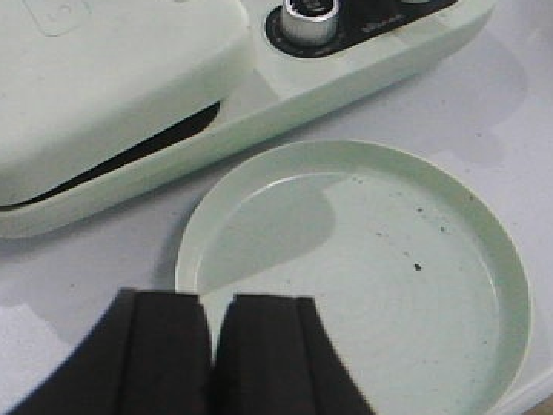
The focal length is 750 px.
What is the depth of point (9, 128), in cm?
35.4
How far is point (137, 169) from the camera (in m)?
0.395
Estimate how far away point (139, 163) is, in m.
0.392
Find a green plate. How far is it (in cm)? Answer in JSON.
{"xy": [409, 268], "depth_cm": 41.8}
